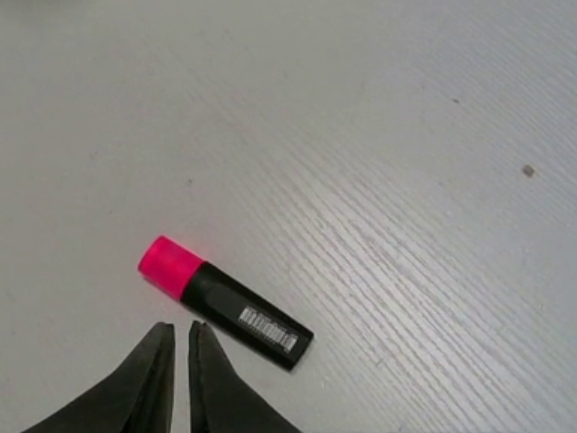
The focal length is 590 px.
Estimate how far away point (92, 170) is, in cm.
37.9
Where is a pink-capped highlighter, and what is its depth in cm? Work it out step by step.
Pixel: (192, 279)
Edge pixels: (147, 252), (304, 352)
Span in pixels = sqrt((304 - 147)^2 + (352 - 252)^2) = 186 px
Real span ≈ 10.5 cm
Distance from the camera = focal length * real span / span in pixels = 590 * 10.5 / 186 = 33.3 cm
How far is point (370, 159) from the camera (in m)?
0.334
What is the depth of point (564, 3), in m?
0.327
